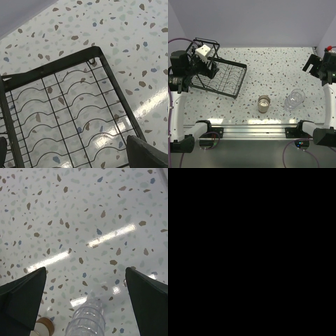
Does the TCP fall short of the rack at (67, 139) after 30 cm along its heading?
no

